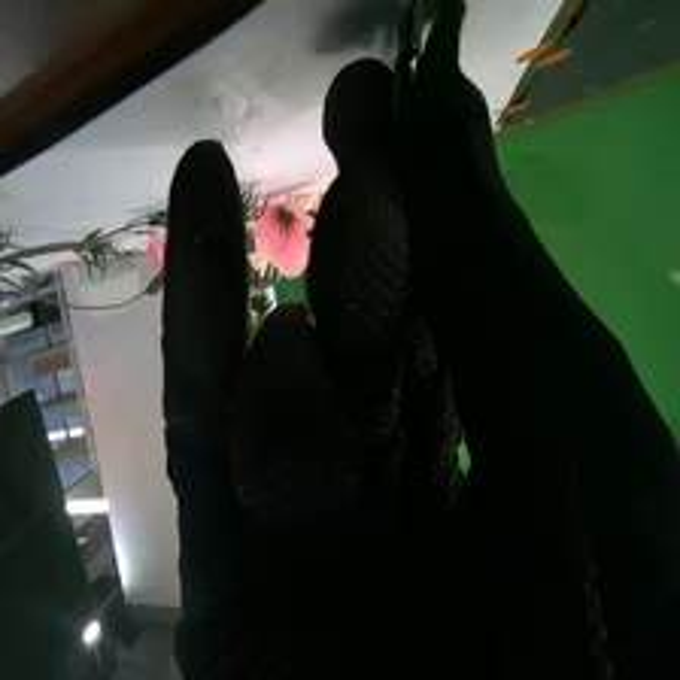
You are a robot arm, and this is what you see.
### How far away does the point at (44,611) sit from the point where this was shot?
74.2 cm

### Say the depth of the point at (156,344).
284.3 cm

### How far is the point at (47,456) from me, looking through this camera?
81.1 cm

### Depth estimate for the point at (89,165), please.
10.9 cm

### I'm trying to figure out if the point at (129,544) or the point at (31,514) is closer to the camera. Which?
the point at (31,514)

### depth from camera for the point at (110,475)
306.3 cm

